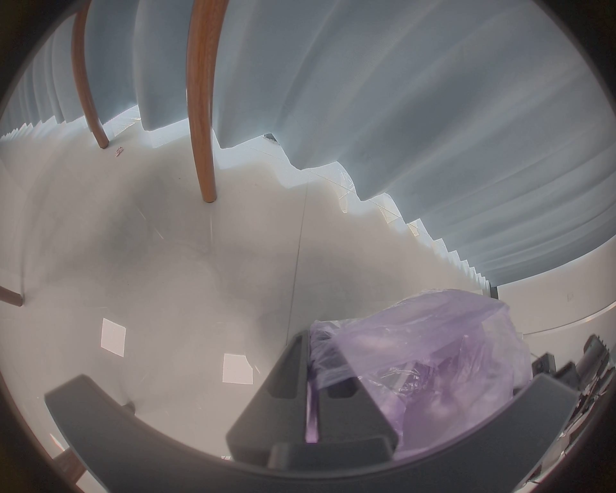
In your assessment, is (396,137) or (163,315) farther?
(396,137)

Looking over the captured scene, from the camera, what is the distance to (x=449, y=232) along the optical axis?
0.55 metres

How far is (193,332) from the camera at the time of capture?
216mm

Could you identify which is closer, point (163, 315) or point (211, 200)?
point (163, 315)

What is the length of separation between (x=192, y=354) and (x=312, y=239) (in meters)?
0.32

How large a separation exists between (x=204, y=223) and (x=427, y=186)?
0.57 metres

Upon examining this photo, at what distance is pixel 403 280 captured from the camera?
1.557 feet

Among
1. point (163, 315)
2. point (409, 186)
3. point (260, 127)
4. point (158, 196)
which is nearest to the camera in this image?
point (163, 315)

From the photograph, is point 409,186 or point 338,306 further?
point 409,186

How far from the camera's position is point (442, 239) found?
25.32 inches

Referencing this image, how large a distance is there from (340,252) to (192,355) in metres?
0.36

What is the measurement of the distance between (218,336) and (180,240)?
0.581ft

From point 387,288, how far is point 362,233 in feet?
0.56

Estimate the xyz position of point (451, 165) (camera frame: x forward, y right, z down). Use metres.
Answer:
(0.325, 0.380, -0.216)

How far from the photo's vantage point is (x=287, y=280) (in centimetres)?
31.6

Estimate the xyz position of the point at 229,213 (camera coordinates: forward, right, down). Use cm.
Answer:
(30.3, -15.3, -6.4)

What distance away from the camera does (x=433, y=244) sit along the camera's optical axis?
0.66 m

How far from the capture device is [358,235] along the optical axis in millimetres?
442

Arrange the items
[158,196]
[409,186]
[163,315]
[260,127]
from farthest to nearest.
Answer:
1. [409,186]
2. [260,127]
3. [158,196]
4. [163,315]

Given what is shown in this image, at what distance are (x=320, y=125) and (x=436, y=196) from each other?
380 mm

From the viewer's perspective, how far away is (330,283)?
35.6cm

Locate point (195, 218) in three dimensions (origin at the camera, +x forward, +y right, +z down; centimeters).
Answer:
(27.0, -20.9, -5.2)

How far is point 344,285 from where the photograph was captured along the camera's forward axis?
37.2cm
